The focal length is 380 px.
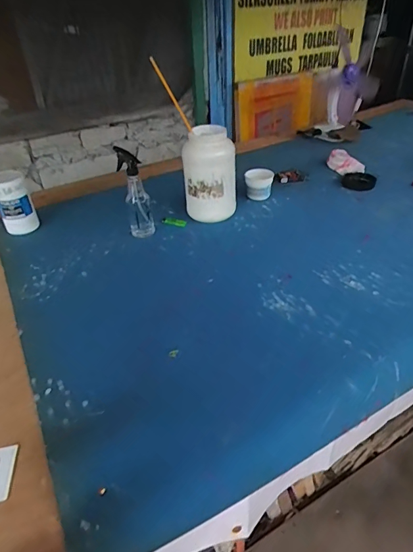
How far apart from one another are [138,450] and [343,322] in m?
0.47

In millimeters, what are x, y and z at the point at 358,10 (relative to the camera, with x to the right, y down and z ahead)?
(724, -1267, 1786)

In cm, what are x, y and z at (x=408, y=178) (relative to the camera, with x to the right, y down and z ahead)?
(70.1, -33.6, 130.3)

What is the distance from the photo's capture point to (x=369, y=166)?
4.546ft

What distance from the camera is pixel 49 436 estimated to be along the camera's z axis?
61.1cm

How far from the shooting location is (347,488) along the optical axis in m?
1.27

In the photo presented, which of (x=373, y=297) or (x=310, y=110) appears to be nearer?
(x=373, y=297)

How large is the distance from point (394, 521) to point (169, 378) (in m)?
1.05

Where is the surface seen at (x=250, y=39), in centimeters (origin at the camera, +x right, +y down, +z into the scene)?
(19.2, -101.8, 161.9)

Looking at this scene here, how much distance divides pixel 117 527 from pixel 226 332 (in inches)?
14.71

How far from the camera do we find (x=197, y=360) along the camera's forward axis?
73.2 cm

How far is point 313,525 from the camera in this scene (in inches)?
48.41

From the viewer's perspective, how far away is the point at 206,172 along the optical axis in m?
1.04

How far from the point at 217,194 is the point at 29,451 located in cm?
76.2

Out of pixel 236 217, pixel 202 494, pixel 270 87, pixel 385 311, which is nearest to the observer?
pixel 202 494

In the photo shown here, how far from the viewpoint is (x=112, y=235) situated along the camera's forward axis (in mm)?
1102

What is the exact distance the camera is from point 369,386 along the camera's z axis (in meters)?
0.67

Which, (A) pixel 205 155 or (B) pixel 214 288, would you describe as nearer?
(B) pixel 214 288

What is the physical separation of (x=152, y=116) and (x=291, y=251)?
976mm

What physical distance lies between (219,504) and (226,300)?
0.41 metres

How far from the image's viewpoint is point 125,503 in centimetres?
54.7

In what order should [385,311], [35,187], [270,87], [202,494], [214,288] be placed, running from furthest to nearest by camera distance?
[270,87] > [35,187] > [214,288] > [385,311] > [202,494]

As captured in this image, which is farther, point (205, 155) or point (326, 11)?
point (326, 11)
